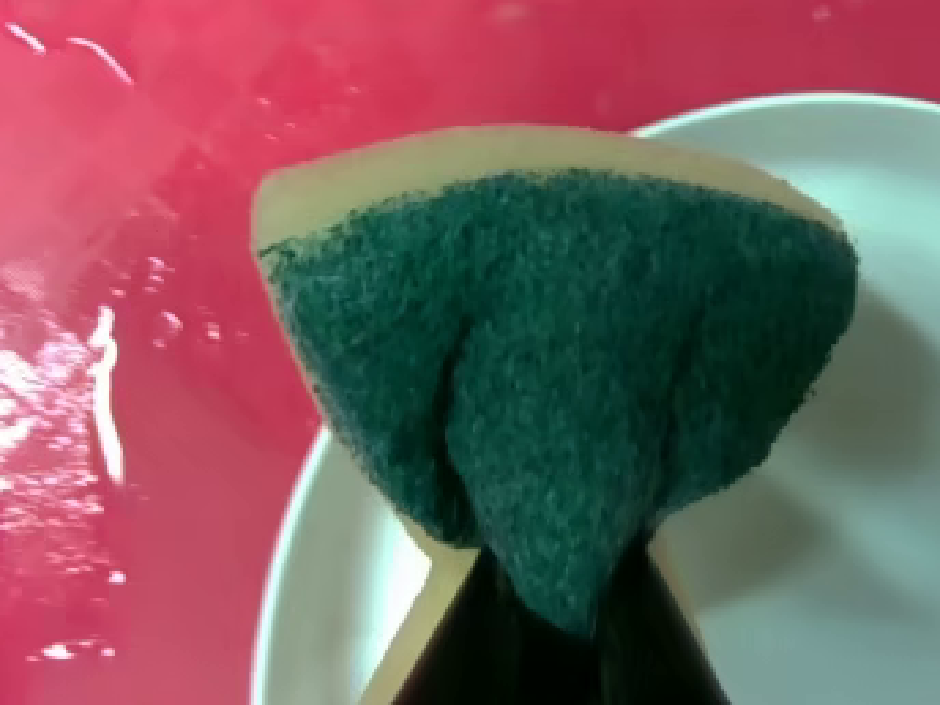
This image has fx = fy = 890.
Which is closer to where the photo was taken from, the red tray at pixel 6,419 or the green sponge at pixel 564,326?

That would be the green sponge.

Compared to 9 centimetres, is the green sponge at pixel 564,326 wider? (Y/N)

N.

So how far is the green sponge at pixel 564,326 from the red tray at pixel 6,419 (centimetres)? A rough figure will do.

I get 11 centimetres.

